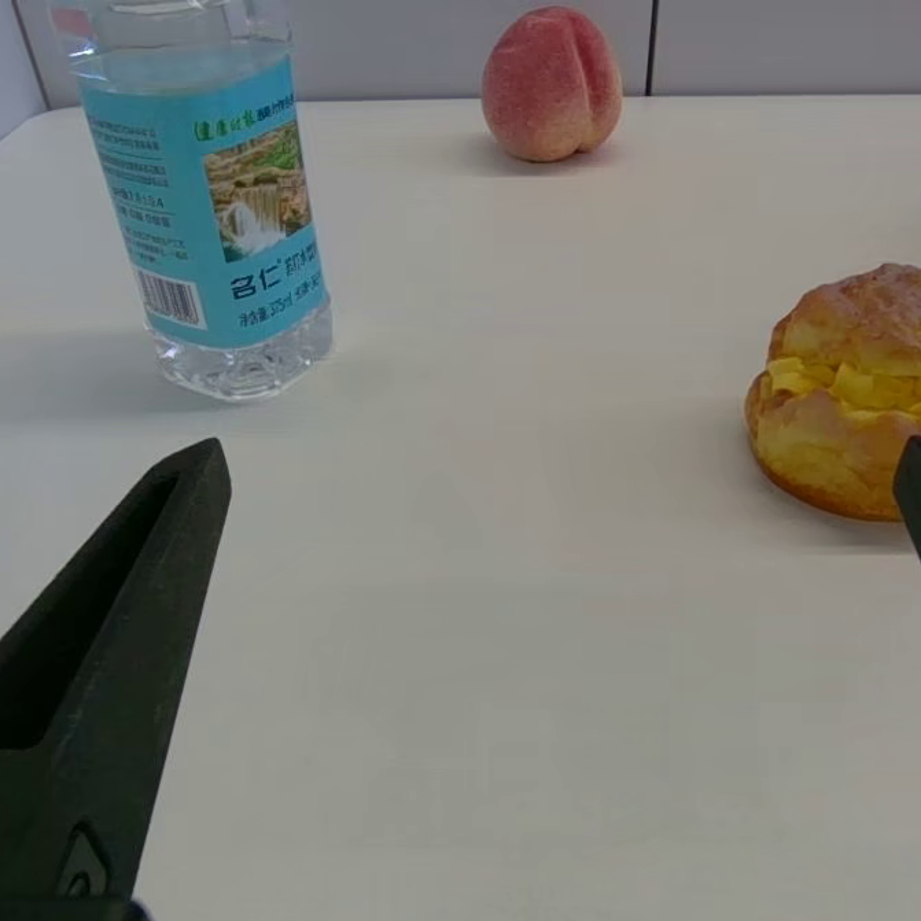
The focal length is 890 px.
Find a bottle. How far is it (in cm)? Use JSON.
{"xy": [209, 207], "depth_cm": 27.4}
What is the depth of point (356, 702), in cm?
21.8
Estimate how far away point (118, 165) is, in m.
0.270
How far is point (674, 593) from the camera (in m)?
0.244
